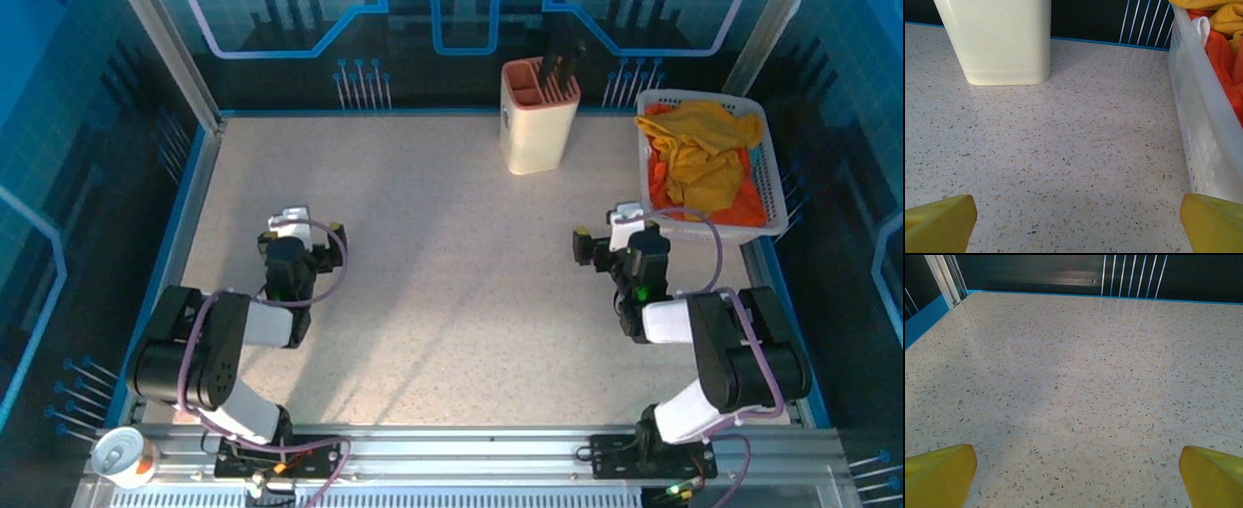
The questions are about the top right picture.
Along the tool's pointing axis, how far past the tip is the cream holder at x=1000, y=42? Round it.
19 cm in the pointing direction.
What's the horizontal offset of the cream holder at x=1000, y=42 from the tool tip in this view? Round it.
Close to 9 cm left.
